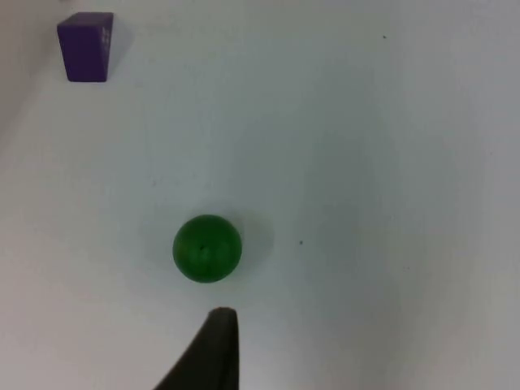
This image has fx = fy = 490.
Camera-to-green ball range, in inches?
12.2

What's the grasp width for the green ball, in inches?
1.8

